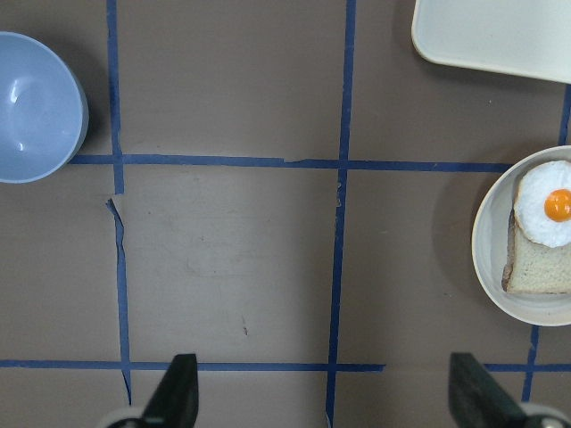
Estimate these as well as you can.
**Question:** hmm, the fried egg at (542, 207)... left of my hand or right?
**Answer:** Right

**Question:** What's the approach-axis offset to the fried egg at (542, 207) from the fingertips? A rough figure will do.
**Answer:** 28 cm

